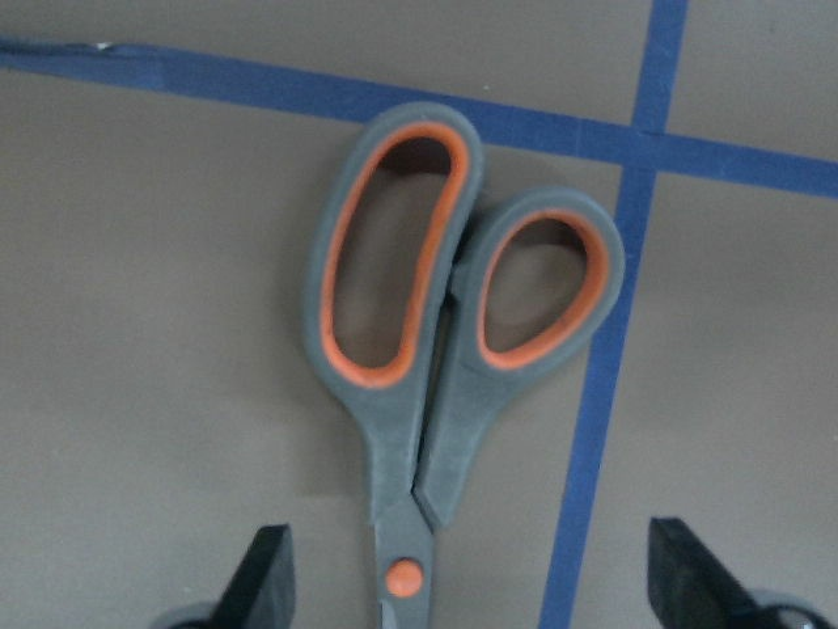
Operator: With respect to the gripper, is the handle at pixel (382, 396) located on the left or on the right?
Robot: left
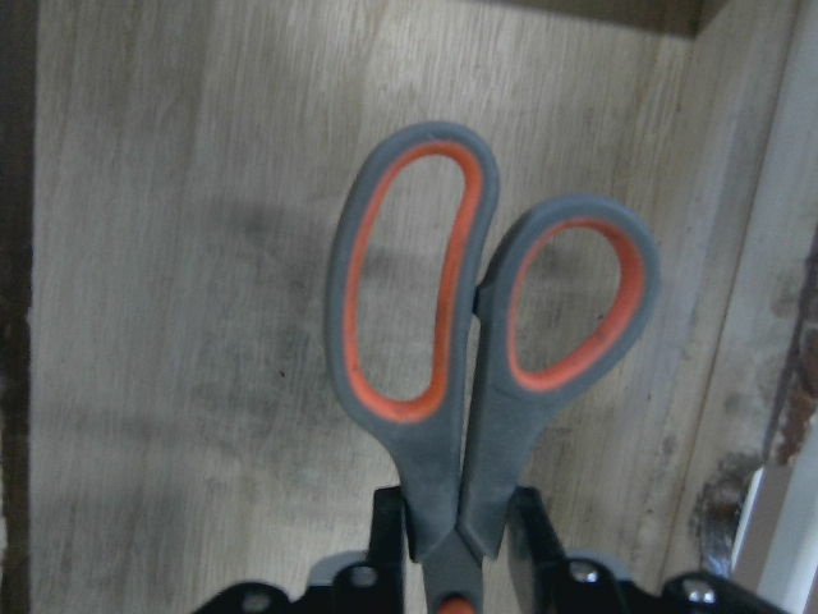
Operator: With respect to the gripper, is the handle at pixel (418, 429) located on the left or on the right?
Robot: left
